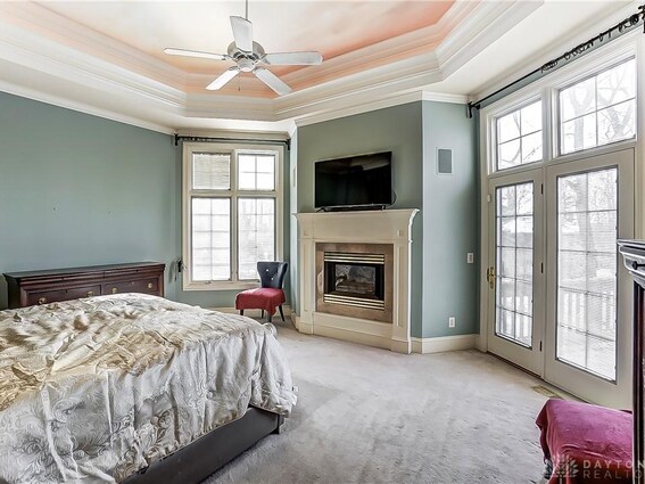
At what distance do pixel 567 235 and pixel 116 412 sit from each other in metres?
3.55

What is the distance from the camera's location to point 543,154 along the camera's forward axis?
340cm

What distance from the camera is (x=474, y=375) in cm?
348

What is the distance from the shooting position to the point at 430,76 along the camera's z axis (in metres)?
3.85

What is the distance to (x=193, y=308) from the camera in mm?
2685

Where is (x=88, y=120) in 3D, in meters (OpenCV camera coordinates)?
(-3.02, -1.57, 4.36)

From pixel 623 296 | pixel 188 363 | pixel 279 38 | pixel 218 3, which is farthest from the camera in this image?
pixel 279 38

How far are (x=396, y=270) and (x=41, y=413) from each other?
355 cm

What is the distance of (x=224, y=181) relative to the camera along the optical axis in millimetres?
5624

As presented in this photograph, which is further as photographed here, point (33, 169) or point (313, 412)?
point (33, 169)

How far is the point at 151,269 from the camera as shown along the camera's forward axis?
4486 millimetres

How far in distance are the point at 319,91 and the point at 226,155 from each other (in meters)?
1.92

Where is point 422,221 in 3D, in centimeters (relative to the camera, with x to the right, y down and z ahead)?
(115, -24, 412)

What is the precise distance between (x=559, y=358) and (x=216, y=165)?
16.6 ft

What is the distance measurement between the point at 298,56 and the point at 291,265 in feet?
11.1

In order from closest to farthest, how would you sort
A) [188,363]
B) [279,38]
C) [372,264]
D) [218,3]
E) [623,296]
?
[188,363], [623,296], [218,3], [279,38], [372,264]

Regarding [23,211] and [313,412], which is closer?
[313,412]

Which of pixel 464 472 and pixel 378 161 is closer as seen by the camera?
pixel 464 472

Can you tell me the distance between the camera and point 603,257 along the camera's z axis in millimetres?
2844

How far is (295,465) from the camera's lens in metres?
2.06

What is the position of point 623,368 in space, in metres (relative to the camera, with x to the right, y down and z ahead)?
(2.18, 0.91, 2.64)

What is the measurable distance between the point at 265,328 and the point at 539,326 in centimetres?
269

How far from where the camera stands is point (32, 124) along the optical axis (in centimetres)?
384
